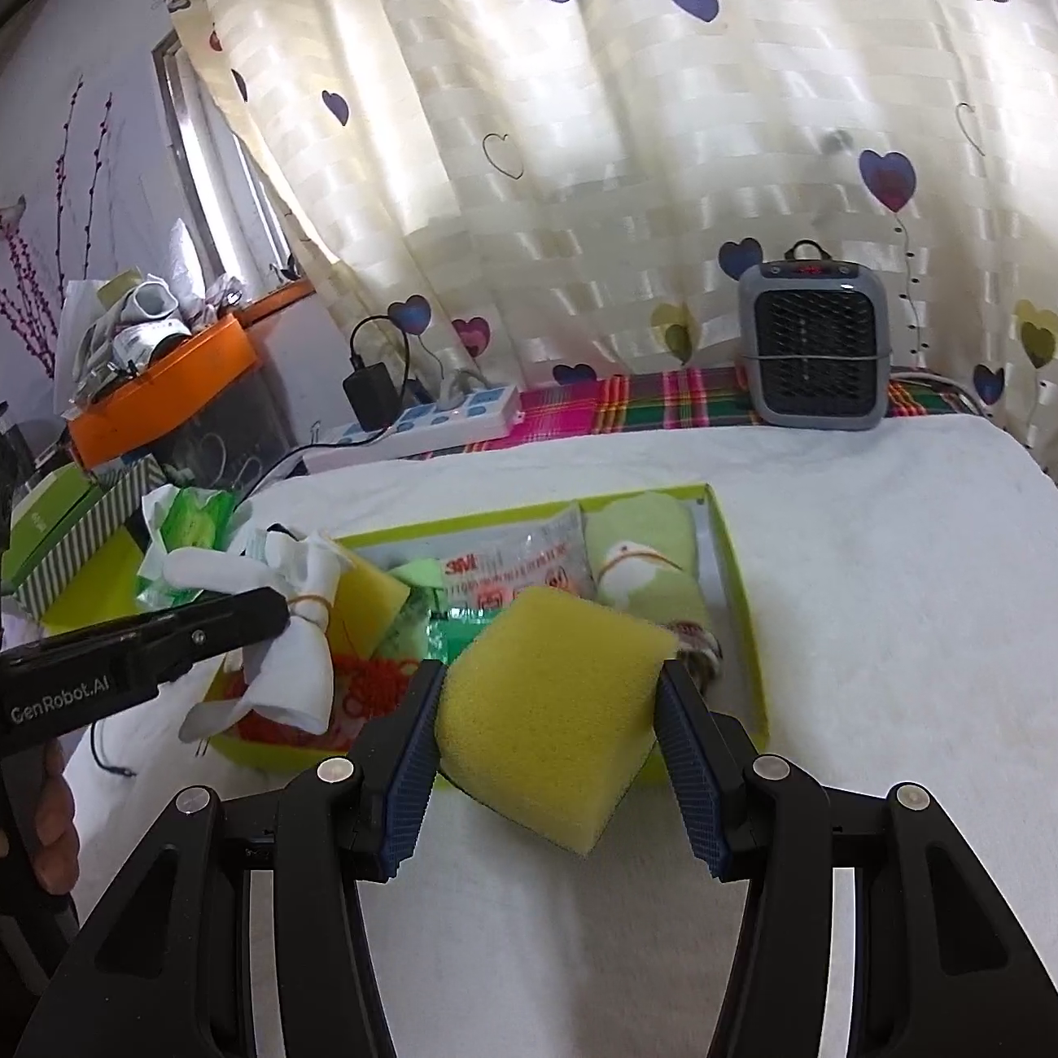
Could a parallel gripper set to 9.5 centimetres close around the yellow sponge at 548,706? yep
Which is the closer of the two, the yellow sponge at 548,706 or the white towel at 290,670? yellow sponge
